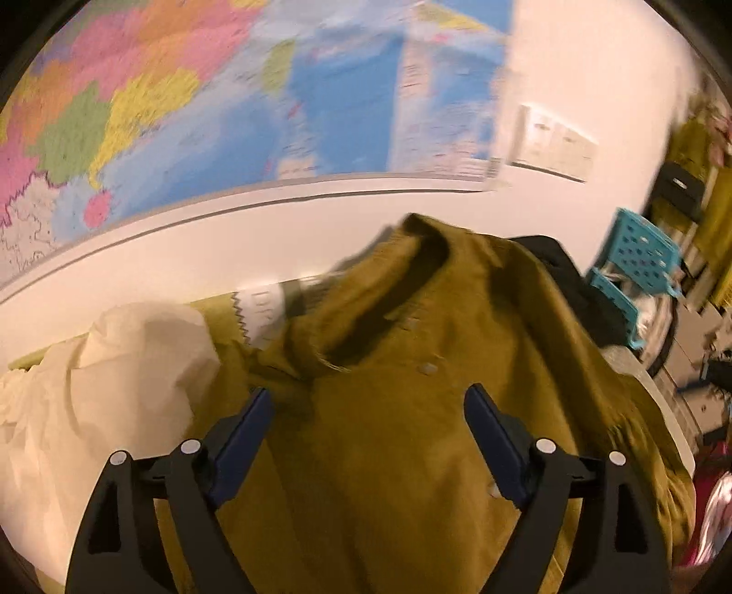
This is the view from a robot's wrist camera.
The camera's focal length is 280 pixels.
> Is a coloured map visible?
Yes.
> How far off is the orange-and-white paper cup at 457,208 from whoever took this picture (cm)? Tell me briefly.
No orange-and-white paper cup in view, so I can't say.
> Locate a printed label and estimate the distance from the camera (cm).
263,315, 27.8cm
